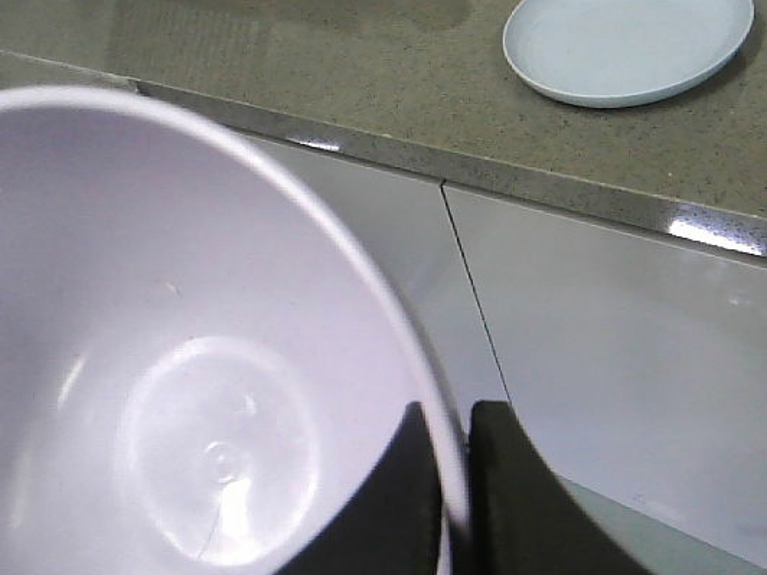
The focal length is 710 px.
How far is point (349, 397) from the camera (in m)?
0.148
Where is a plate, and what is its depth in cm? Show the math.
Position in the image: (629, 30)
Edge pixels: (506, 55), (753, 5)
Apparent size = sqrt((753 - 506)**2 + (55 - 5)**2) = 252 px
True size ~ 22.4 cm
Distance from the camera = focal length * true size / apparent size = 710 * 22.4 / 252 = 63.1 cm
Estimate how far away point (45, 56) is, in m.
0.953
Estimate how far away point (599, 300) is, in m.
0.730
